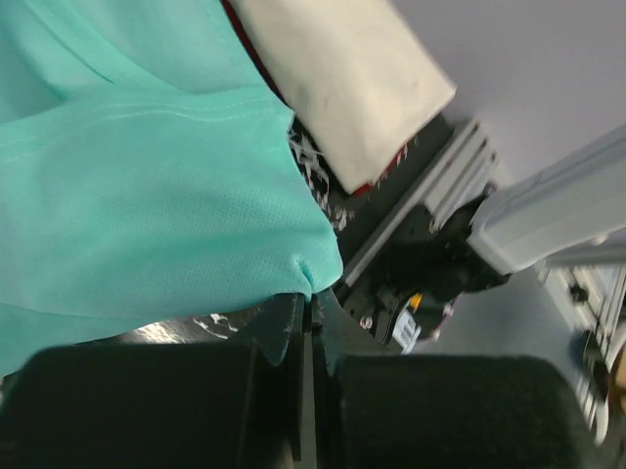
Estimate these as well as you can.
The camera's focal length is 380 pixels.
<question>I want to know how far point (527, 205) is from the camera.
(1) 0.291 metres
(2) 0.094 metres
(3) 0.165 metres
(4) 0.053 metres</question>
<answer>1</answer>
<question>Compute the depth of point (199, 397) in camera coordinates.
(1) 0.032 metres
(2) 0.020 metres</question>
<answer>1</answer>
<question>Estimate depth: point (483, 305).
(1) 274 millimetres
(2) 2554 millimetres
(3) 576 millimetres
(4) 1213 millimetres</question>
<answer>3</answer>
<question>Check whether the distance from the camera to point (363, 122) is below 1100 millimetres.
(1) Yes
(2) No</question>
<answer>1</answer>
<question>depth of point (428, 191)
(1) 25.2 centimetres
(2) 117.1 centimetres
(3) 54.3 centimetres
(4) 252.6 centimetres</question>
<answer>3</answer>
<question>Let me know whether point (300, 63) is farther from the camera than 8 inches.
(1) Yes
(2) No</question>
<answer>1</answer>
